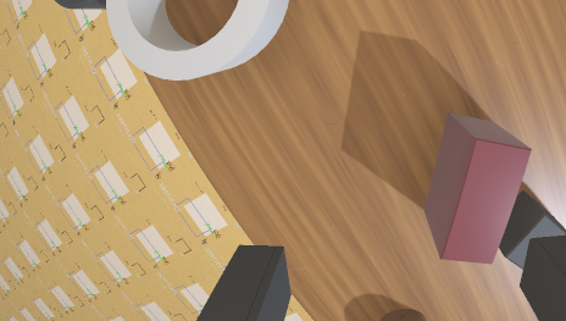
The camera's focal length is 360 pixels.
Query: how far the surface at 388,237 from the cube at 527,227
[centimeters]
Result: 10.5
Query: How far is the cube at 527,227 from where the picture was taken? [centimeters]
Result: 20.2
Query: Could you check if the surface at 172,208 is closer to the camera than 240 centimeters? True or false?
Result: True
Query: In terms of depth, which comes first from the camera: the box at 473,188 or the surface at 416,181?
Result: box at 473,188
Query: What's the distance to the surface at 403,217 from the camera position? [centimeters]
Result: 25.7
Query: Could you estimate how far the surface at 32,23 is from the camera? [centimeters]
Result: 112.4
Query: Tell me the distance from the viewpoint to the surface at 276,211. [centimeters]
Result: 27.6
